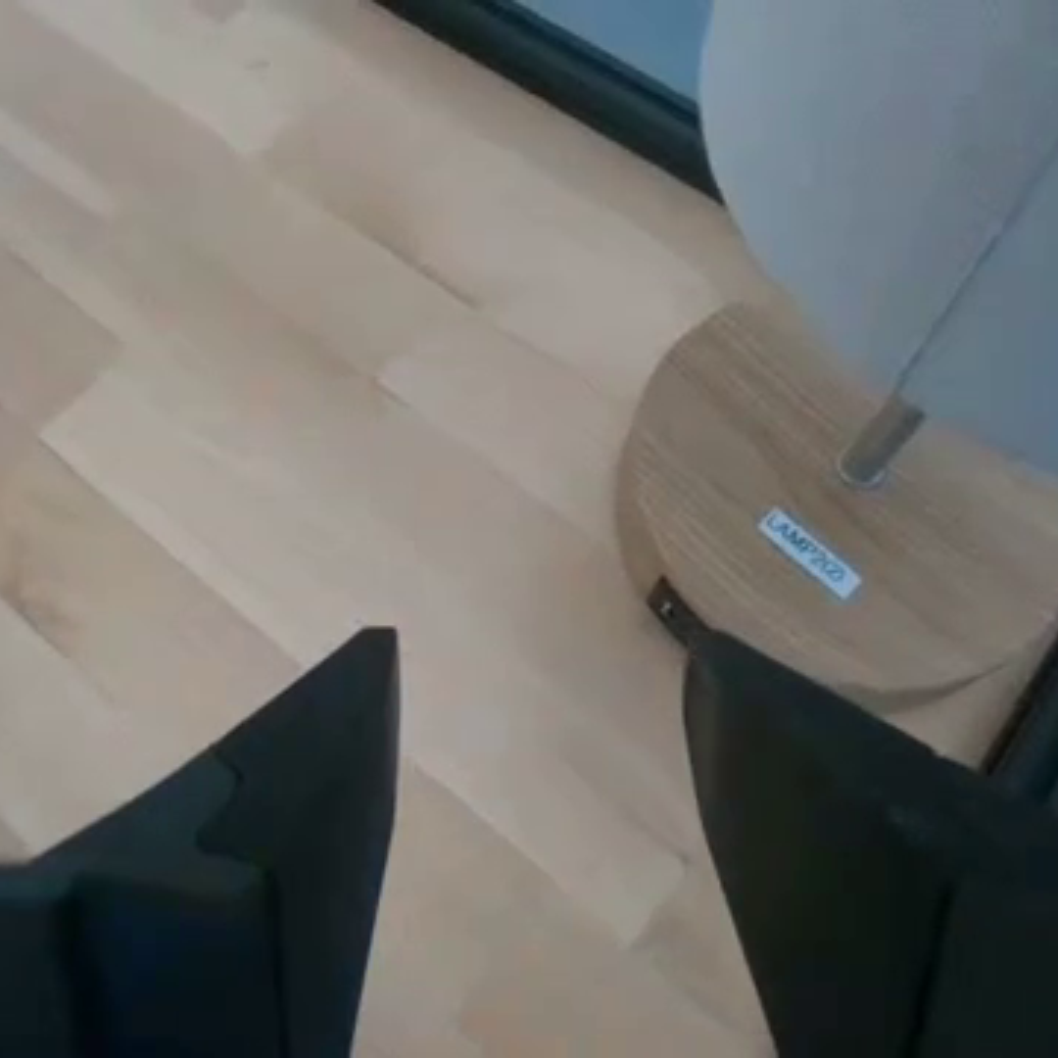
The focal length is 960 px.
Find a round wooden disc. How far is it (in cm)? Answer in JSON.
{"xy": [968, 539], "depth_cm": 28.4}
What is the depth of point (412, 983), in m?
0.271
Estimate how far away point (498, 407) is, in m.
0.341
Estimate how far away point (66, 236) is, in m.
0.371
